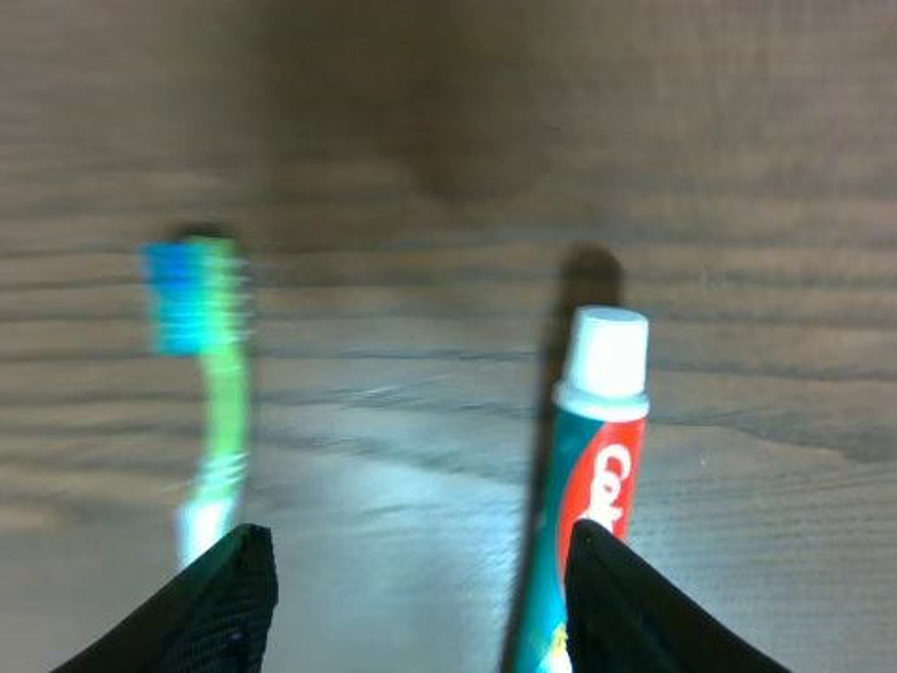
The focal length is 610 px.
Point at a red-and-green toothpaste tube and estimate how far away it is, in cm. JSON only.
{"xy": [600, 400], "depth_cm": 14.1}
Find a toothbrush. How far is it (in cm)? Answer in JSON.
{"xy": [195, 264], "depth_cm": 15.4}
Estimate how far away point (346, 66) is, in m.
0.149
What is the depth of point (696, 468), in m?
0.166
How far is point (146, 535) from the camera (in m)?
0.180
